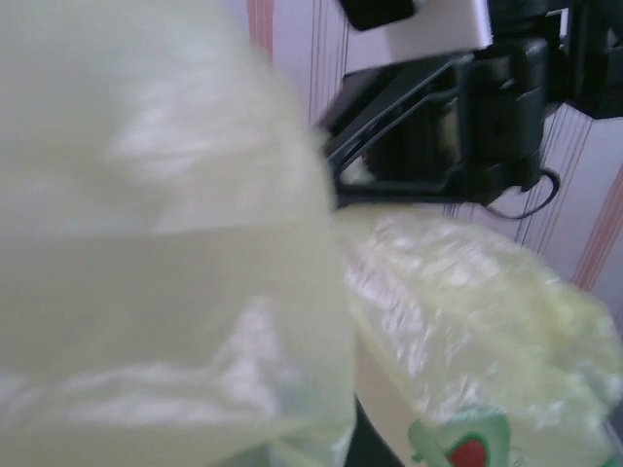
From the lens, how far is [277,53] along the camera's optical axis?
52.8 centimetres

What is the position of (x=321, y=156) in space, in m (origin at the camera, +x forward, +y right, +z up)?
(0.151, 0.006, 0.030)

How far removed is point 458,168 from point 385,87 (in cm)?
4.8

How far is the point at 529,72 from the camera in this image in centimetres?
15.1

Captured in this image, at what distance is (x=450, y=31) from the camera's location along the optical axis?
175 mm

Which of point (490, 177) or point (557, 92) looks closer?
point (490, 177)

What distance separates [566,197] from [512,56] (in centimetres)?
59.6

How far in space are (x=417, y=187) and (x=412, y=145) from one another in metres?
0.019

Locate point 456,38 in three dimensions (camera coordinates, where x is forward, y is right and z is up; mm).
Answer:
(174, 69, 89)

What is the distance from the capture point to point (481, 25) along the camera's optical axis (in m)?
0.170

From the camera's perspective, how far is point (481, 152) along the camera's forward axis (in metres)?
0.163

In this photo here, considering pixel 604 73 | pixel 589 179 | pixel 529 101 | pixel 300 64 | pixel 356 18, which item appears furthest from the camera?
pixel 589 179

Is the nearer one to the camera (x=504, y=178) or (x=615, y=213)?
(x=504, y=178)

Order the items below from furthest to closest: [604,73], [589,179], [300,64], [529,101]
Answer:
[589,179] → [300,64] → [604,73] → [529,101]

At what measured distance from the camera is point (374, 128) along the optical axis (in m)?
0.148

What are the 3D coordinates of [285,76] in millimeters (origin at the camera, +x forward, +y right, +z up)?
(540, -31, 221)

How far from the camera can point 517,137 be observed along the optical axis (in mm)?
158

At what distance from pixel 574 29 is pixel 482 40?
0.266 ft

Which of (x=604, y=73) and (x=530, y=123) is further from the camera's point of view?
(x=604, y=73)

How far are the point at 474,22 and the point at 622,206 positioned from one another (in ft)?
2.065

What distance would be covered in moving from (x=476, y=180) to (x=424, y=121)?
1.44 inches

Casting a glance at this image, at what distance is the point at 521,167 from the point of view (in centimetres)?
16.5

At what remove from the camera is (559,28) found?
206 millimetres
